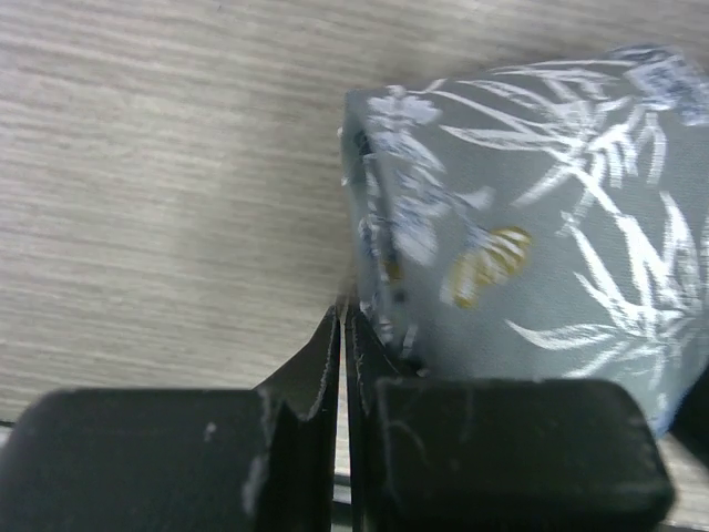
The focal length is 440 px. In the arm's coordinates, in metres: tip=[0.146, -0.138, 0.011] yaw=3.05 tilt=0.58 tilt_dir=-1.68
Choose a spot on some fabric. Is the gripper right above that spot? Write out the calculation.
Fabric: pixel (527, 198)
Where the gripper would land: (345, 317)
Error right in the picture ≈ 0.034 m
Error up in the picture ≈ 0.049 m
Picture right, in the arm's axes = (cos(yaw), sin(yaw)) = (cos(3.05), sin(3.05)) = (-0.996, 0.091)
Picture up, in the arm's axes = (-sin(yaw), cos(yaw)) = (-0.091, -0.996)
Move = error right × picture right + error up × picture up = 0.034 × (-0.996, 0.091) + 0.049 × (-0.091, -0.996) = (-0.038, -0.046) m
New position = tip + move = (0.146, -0.138) + (-0.038, -0.046) = (0.108, -0.184) m
Distance to move = √((-0.038)² + (-0.046)²) = 0.060 m
Lined up (within 0.02 m)? 0.060 ≥ 0.02, so no
